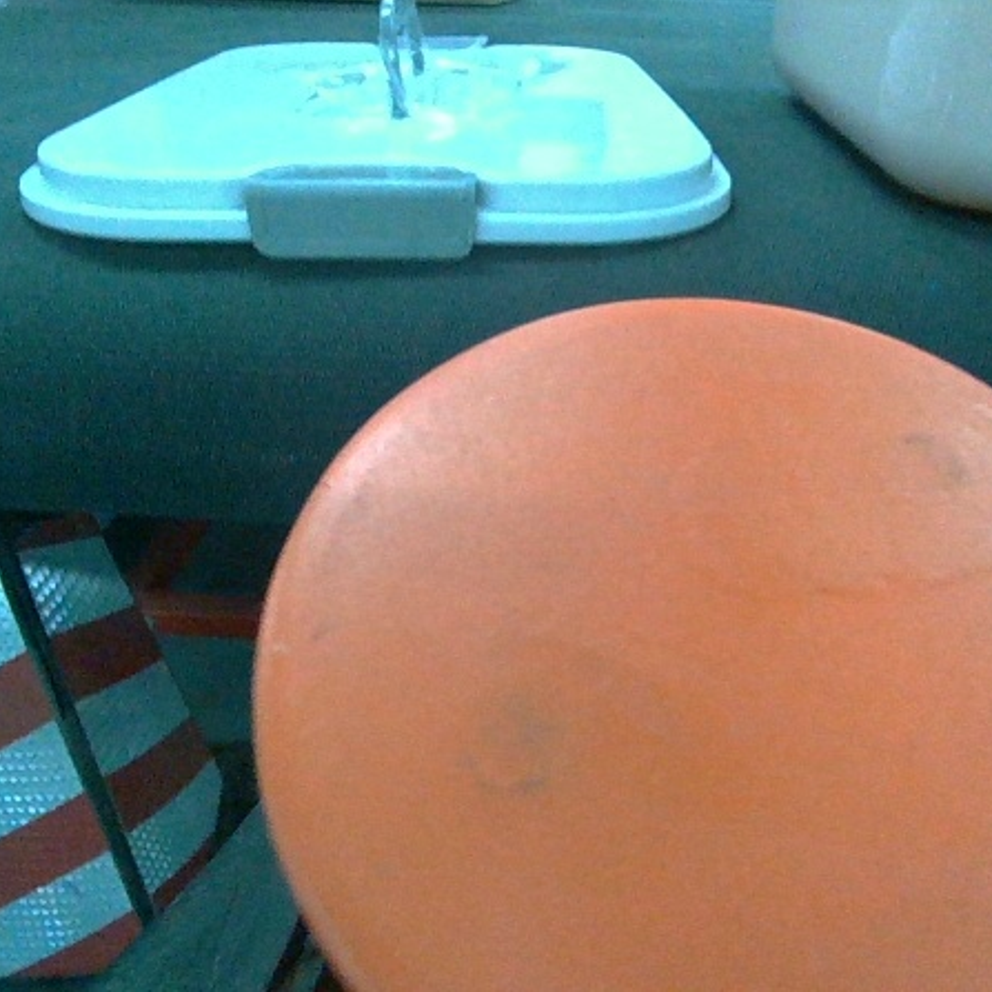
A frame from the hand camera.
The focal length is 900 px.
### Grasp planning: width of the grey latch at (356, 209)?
Somewhere near 1.1 in.

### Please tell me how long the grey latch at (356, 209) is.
My estimate is 2.5 in.

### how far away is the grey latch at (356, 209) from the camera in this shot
9.8 in from the camera.

